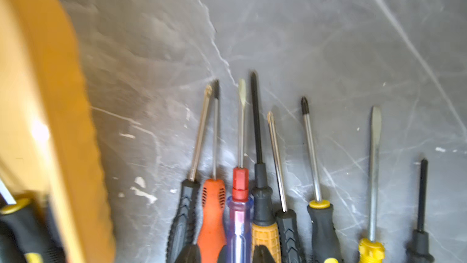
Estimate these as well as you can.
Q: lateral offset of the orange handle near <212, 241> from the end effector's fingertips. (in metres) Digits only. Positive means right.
-0.005
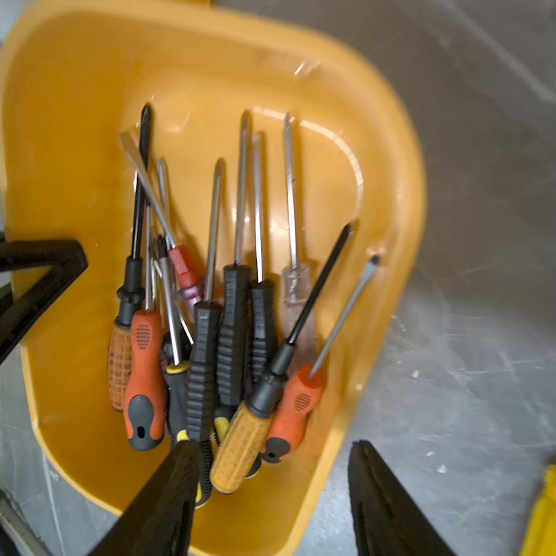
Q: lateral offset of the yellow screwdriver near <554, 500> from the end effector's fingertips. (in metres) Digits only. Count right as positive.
0.145
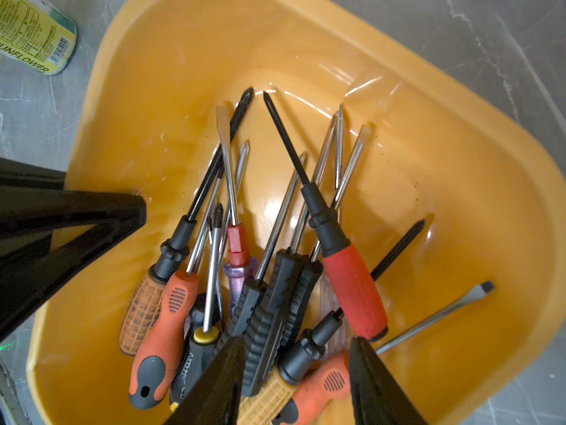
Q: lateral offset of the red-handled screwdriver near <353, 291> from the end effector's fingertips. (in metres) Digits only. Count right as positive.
0.031
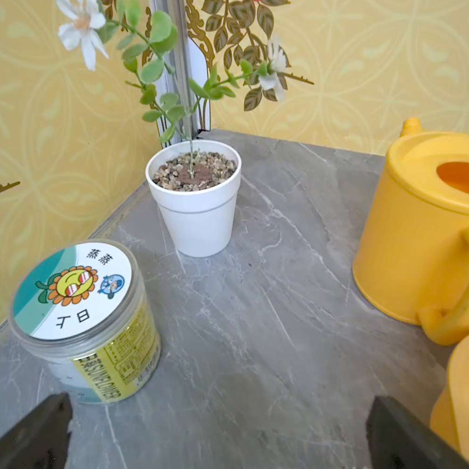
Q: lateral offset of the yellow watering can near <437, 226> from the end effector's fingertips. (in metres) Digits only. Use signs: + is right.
0.141
